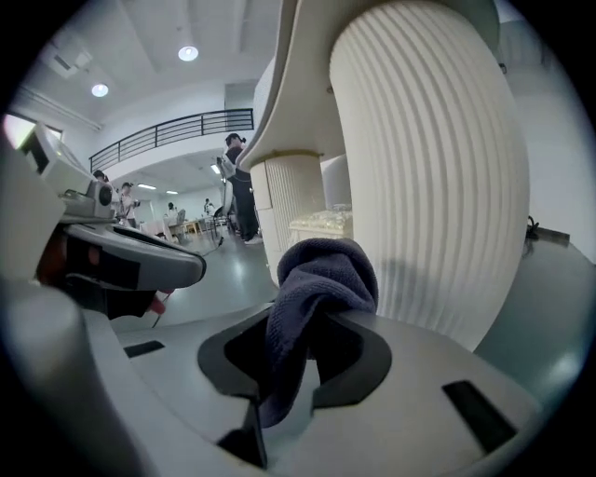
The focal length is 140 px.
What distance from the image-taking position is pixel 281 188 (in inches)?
24.63

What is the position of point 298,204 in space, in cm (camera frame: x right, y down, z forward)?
(0.0, -14.4, 64.3)

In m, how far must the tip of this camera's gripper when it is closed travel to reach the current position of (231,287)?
0.987

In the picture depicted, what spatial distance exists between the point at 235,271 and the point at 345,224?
3.566 feet

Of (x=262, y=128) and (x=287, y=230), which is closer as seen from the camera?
(x=262, y=128)

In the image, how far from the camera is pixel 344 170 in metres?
0.799

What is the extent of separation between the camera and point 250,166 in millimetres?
684

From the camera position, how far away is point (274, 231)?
0.696m

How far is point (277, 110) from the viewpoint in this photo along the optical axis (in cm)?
28.3

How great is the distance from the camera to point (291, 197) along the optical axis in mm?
632

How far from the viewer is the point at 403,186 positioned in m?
0.113

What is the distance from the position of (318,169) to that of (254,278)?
2.823 feet

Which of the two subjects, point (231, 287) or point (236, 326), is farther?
point (231, 287)

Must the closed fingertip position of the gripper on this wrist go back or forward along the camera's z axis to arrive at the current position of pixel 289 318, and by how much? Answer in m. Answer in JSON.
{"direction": "back", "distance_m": 0.023}

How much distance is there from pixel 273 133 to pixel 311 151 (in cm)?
27.9

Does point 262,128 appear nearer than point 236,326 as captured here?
No

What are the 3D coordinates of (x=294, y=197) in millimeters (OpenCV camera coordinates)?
(-17, -177, 634)

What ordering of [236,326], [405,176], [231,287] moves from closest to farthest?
1. [236,326]
2. [405,176]
3. [231,287]

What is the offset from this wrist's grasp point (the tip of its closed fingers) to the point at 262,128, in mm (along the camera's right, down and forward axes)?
(-108, -394, 269)

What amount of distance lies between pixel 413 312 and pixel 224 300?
3.062ft

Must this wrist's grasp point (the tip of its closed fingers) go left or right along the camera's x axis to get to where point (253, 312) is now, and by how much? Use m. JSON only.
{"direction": "left", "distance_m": 0.024}

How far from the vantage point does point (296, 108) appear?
284 mm

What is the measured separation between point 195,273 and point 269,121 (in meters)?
0.425

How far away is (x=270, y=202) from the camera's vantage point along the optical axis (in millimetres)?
656

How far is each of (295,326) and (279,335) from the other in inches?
0.48

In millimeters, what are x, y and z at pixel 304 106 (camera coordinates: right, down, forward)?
(14, -323, 279)

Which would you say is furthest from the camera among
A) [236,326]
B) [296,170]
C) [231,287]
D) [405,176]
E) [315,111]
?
[231,287]
